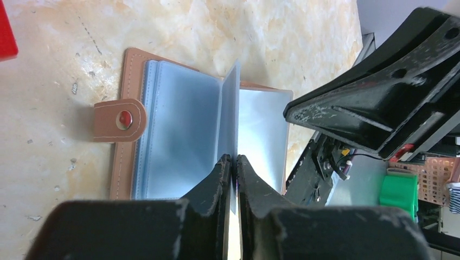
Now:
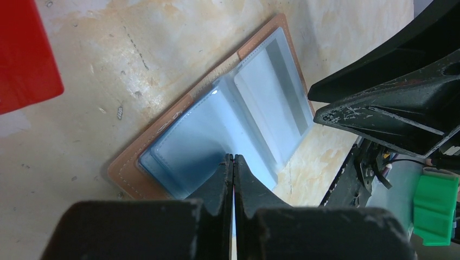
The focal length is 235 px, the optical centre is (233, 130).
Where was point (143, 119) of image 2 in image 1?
[97, 96]
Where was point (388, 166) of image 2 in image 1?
[348, 162]
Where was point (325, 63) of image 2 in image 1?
[274, 62]
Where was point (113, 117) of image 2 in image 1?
[68, 91]
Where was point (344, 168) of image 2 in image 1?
[301, 160]
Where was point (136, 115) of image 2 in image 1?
[90, 92]
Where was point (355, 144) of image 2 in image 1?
[312, 139]
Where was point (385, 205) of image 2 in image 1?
[349, 199]
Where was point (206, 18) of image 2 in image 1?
[155, 15]
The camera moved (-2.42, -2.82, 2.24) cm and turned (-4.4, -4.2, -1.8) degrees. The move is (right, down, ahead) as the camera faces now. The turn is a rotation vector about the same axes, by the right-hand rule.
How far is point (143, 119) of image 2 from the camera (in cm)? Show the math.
Match in image 1: (97, 96)
Lens distortion: small
Corrected for the turn = (97, 96) rotated by (4.4, 4.2, 1.8) degrees = (119, 75)
Shift in y = 75 − 119 = -44 px
Pixels from centre = 75 − 130 = -55 px
Depth = (focal length × move down − pixels from centre × move ahead) / shift = (235 × (-2.82) − (-55) × 2.24) / (-44) = (-662.7 − (-123.2)) / (-44) = -539.5 / (-44) = 12.3 cm
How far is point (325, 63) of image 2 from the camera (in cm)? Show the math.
Match in image 1: (274, 62)
Lens distortion: small
Corrected for the turn = (274, 62) rotated by (4.4, 4.2, 1.8) degrees = (296, 42)
Shift in x = 296 − 325 = -29 px
Pixels from centre = 296 − 233 = 63 px
Depth = (focal length × move right − pixels from centre × move ahead) / shift = (235 × (-2.42) − 63 × 2.24) / (-29) = (-568.7 − 141.12) / (-29) = -709.82 / (-29) = 24.5 cm
